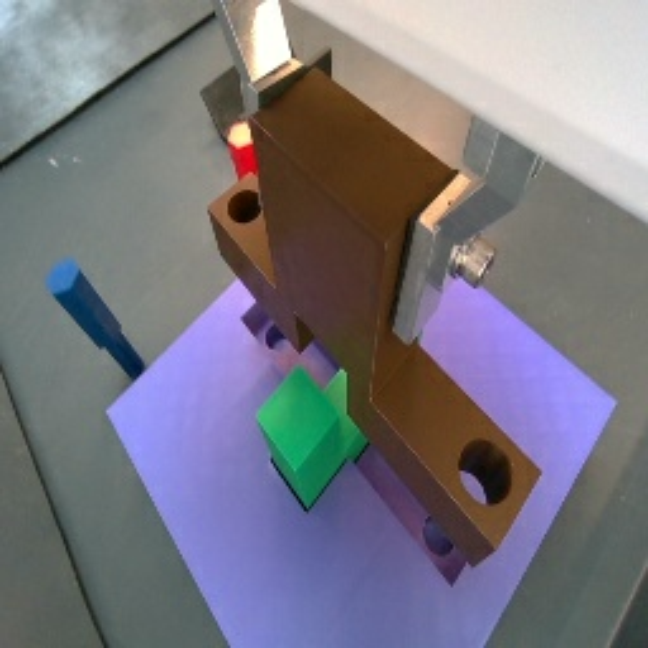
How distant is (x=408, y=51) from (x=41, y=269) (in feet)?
1.442

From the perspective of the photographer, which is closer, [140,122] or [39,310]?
[39,310]

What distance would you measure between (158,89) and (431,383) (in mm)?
484

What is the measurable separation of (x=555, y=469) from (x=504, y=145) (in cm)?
19.2

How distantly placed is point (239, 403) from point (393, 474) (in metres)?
0.105

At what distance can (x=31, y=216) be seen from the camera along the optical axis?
0.431 metres

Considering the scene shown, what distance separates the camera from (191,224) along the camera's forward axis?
0.404m

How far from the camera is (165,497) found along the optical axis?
23.8 centimetres

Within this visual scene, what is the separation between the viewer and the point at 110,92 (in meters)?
0.513

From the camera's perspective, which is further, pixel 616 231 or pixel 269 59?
pixel 616 231

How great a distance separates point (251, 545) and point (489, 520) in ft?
0.431

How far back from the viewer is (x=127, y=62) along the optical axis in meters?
0.514

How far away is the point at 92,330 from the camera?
282 mm

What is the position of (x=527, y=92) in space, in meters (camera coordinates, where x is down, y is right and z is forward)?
(-0.027, 0.033, 0.061)

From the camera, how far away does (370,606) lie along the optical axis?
20.6 centimetres

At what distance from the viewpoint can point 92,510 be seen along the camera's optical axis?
0.295 m

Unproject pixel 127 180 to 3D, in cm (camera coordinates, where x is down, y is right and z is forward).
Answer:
(-12.2, -21.1, 44.0)

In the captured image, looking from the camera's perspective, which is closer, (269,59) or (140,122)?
(269,59)

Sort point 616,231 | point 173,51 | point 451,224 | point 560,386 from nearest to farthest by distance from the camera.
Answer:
point 451,224
point 560,386
point 616,231
point 173,51

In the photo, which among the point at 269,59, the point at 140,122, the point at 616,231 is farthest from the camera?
the point at 140,122

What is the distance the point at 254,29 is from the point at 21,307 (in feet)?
1.205

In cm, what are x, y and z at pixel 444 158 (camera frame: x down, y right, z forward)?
(-13.1, 13.2, 40.8)

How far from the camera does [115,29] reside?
505 mm
